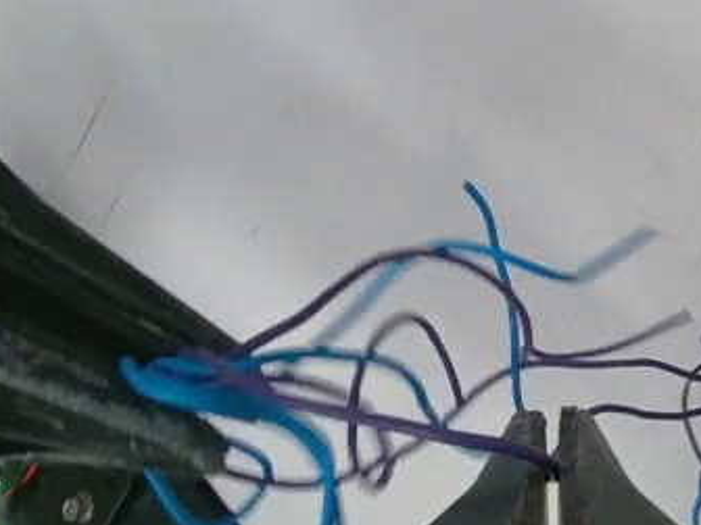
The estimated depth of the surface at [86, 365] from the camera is 13.7 centimetres.
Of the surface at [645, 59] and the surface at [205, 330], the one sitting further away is the surface at [645, 59].
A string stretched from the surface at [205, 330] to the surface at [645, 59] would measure 18.9 centimetres.
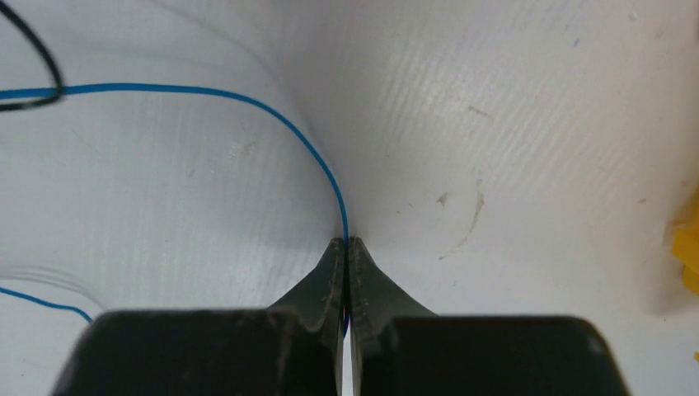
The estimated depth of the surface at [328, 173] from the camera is 13.6 centimetres.
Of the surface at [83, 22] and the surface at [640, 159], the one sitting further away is the surface at [640, 159].
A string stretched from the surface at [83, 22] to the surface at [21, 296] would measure 12.6 centimetres.
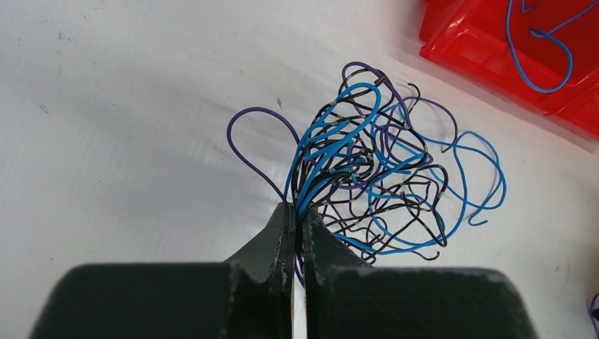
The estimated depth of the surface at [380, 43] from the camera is 22.1 centimetres.
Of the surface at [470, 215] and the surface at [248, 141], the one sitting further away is the surface at [470, 215].
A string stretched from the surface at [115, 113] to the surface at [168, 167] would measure 4.2 centimetres.
